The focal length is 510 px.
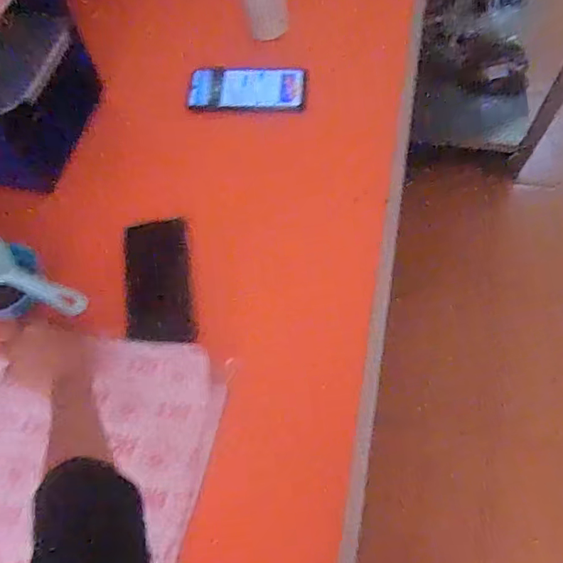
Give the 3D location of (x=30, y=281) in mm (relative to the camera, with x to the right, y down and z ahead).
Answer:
(-277, 0, 566)

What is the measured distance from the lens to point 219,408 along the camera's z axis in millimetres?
536

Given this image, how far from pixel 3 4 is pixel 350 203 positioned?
17.24 inches

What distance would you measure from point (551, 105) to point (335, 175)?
3.080 feet

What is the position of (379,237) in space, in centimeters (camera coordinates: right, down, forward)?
(11.8, -5.3, 61.8)

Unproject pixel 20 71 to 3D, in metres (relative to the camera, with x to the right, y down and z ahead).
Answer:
(-0.292, -0.235, 0.575)

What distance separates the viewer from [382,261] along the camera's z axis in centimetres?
61.1

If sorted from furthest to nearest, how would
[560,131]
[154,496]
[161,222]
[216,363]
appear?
[560,131] → [161,222] → [216,363] → [154,496]

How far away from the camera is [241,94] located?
74.0 cm

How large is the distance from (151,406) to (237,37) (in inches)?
22.75

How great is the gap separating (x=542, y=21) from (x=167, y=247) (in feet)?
3.81

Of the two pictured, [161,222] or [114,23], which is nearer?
[161,222]

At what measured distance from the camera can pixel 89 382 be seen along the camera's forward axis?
54.4cm

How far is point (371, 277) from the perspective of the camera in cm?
61.0

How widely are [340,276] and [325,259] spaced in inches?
1.08

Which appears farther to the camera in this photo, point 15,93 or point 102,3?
point 102,3

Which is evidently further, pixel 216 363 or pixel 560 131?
pixel 560 131

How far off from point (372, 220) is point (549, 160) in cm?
99.3

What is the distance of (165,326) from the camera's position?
0.58 meters

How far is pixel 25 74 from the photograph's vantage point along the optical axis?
58.2 centimetres

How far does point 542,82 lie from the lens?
1.30 m

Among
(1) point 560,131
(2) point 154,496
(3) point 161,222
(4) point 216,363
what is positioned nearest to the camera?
(2) point 154,496

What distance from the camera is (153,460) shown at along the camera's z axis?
20.63 inches
